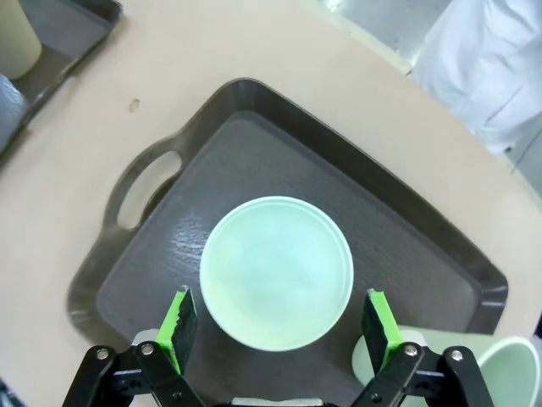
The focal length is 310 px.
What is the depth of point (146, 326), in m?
0.243
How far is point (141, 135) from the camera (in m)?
0.276
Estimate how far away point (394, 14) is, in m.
1.322
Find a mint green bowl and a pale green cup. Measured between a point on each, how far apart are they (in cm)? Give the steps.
Mint green bowl: pixel (277, 271), depth ≈ 23.2 cm
Pale green cup: pixel (500, 373), depth ≈ 15.3 cm
Gap across the image ≈ 17.2 cm
Depth gap = 23.2 − 15.3 = 7.9 cm
Total distance = √(gap across the image² + depth gap²) = √(17.2² + 7.9²) = 18.9 cm
